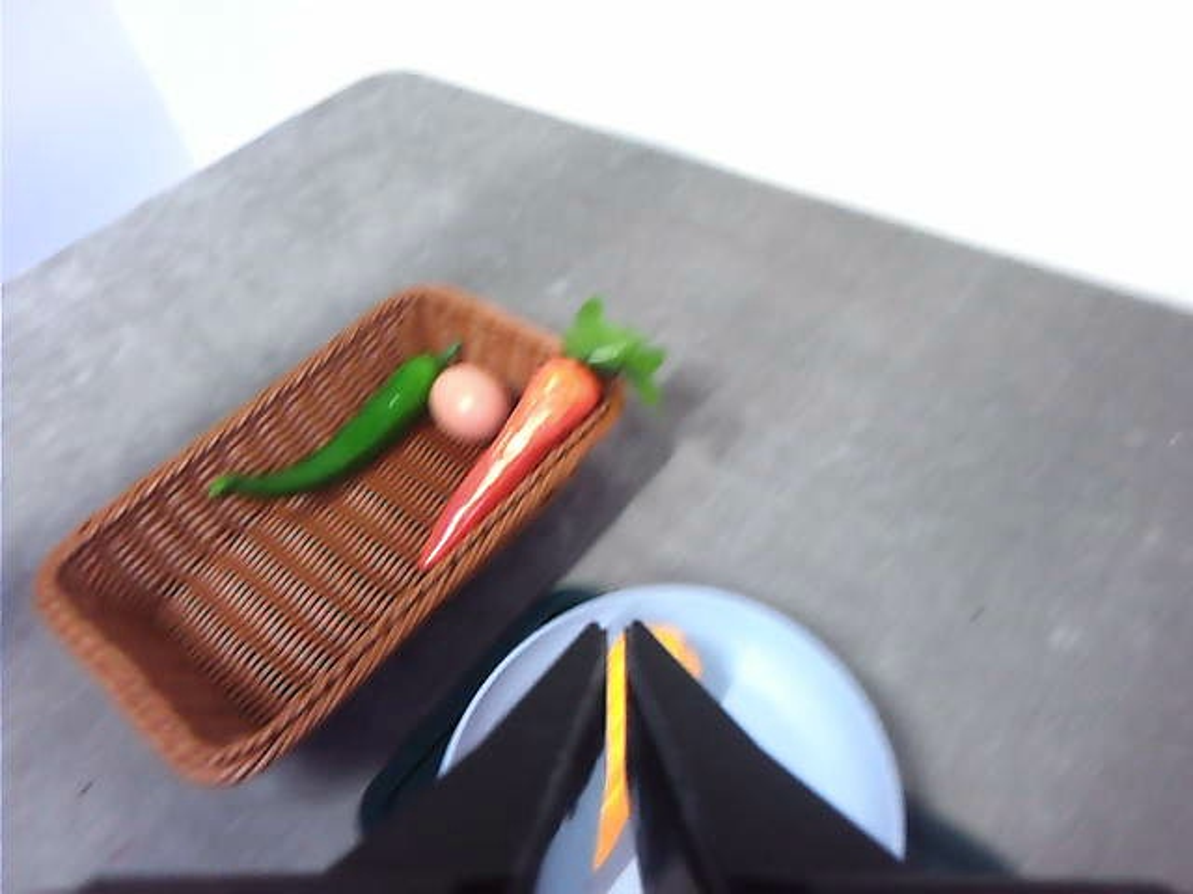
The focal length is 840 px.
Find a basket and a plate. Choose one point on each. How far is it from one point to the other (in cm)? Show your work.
Basket: pixel (224, 617), depth ≈ 46.8 cm
Plate: pixel (781, 708), depth ≈ 40.1 cm
Gap across the image ≈ 29.7 cm
Depth gap = 46.8 - 40.1 = 6.7 cm
Total distance = √(gap across the image² + depth gap²) = √(29.7² + 6.7²) = 30.4 cm
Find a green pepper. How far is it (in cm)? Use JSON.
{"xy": [345, 449], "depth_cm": 51.5}
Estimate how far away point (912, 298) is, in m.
0.597
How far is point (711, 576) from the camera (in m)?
0.467
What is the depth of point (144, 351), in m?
0.655
